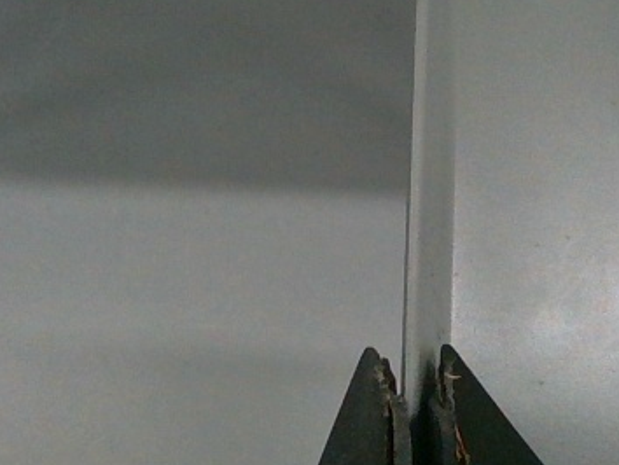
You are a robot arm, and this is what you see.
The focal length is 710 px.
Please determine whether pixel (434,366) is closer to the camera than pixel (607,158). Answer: yes
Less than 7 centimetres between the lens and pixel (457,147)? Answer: no
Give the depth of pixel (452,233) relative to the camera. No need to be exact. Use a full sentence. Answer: Along the camera's viewing axis, pixel (452,233) is 11 centimetres out.
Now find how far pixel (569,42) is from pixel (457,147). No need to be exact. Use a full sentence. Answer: The actual distance between pixel (457,147) and pixel (569,42) is close to 3 centimetres.
